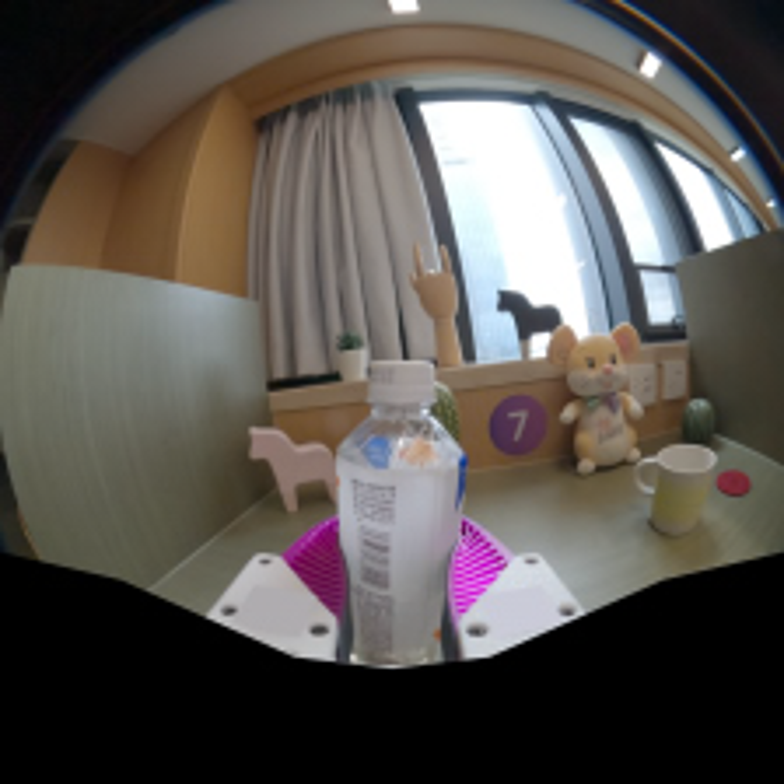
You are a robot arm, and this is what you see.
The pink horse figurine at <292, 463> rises 14.6cm from the tabletop.
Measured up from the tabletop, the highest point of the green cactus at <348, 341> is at 28.9cm.
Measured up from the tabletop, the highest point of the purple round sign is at 12.9cm.
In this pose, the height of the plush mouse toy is 22.6cm.
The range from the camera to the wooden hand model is 62.8cm.
